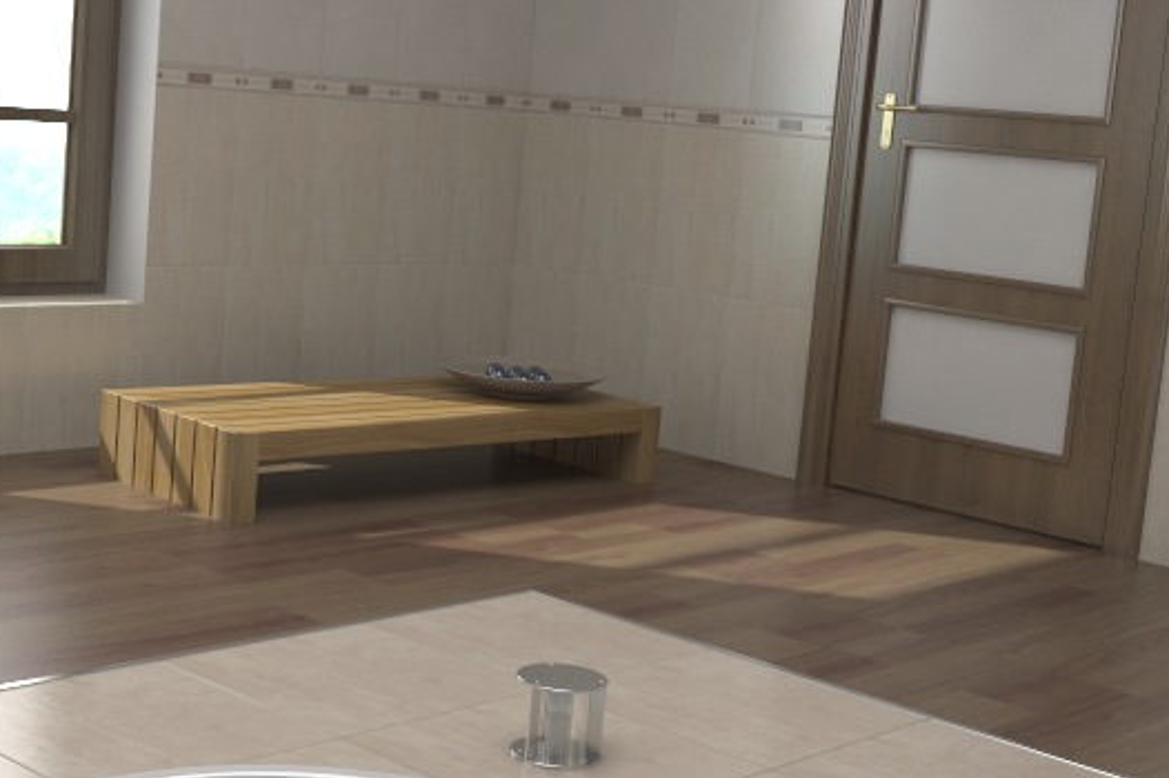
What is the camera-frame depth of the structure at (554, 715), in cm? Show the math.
Edges: (559, 663), (559, 767)
Real span across the line of sight ≈ 17.0 cm
Span in the image = 767 - 663 = 104 px
Focal length ≈ 1970 px
Distance from the camera = focal length * real span / span in the image = 1970 * 17.0 / 104 = 322.0 cm
